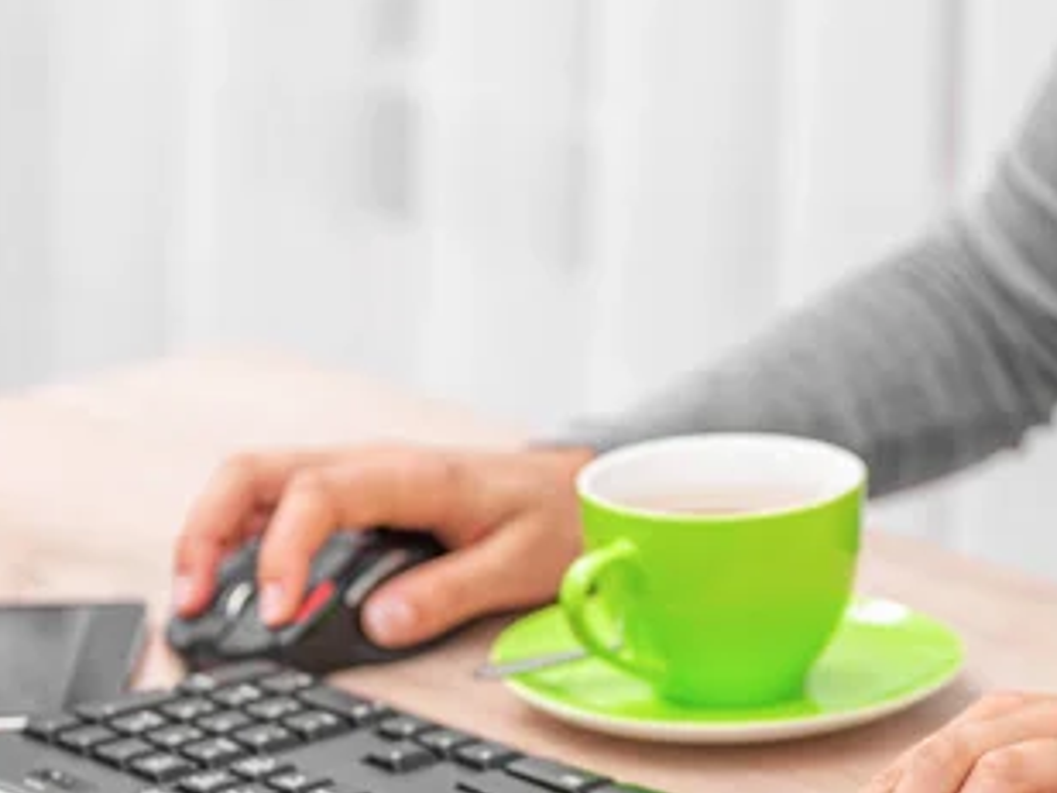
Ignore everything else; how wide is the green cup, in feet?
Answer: 0.3 ft.
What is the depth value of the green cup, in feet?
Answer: 5.0 ft.
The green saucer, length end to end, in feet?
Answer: 0.5 ft.
